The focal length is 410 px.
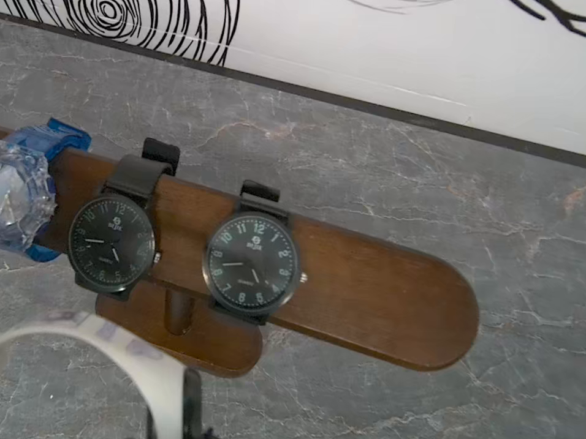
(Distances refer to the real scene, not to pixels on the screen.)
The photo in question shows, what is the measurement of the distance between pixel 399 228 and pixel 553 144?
8.92 inches

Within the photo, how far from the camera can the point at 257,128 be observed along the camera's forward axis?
425 millimetres

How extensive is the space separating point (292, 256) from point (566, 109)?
1.406 feet

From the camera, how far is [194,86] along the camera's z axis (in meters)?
0.431

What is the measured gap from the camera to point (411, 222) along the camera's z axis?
1.367 ft

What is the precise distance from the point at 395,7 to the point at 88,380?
40.9 cm

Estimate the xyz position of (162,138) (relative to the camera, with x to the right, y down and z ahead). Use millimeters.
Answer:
(-128, -75, 389)

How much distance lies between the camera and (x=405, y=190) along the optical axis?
0.434 meters

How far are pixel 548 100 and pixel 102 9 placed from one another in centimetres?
47.2

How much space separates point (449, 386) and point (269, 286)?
0.749 ft

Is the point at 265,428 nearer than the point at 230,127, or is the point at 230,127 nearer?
the point at 265,428

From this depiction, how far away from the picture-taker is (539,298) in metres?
0.411

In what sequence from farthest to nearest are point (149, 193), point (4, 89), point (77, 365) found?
point (4, 89) → point (77, 365) → point (149, 193)

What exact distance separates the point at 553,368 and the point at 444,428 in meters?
0.104

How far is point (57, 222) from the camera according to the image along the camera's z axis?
0.538 feet

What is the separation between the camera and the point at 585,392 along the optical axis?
38.0cm

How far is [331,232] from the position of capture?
0.192 m

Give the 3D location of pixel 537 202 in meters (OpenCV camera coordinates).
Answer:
(0.212, -0.014, 0.465)

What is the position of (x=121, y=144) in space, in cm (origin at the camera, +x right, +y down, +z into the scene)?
(-16.5, -6.9, 37.2)

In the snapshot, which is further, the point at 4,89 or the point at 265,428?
the point at 4,89

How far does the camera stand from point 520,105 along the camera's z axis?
50.3 centimetres

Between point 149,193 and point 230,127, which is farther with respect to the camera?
point 230,127

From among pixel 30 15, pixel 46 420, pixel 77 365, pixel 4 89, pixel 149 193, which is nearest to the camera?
pixel 149 193
